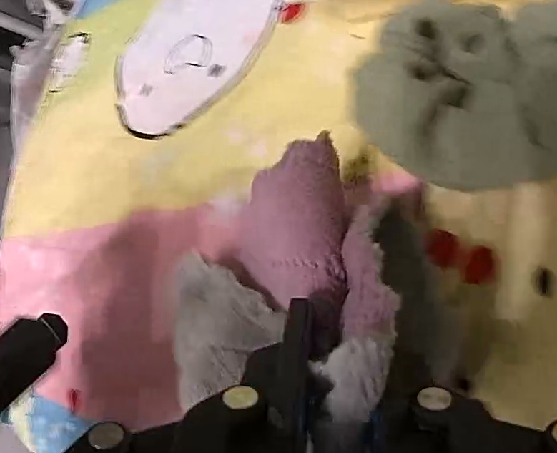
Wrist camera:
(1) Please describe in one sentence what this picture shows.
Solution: A dark gripper is positioned over a grey and pink soft plush item, which lies on a colourful patterned fabric near another soft plush object.
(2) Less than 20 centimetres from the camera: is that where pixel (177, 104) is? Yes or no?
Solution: No
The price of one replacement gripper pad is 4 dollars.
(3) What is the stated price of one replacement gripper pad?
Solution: The stated price is 4 dollars.
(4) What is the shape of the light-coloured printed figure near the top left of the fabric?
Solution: The printed figure has a rounded, elongated shape.
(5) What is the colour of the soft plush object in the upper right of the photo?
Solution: The object is a muted greyish green.
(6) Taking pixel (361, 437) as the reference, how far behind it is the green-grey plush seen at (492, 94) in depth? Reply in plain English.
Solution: Just about 2.9 centimetres.
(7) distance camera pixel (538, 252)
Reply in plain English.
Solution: About 11.7 centimetres.
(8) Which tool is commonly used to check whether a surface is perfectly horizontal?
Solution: A spirit level.
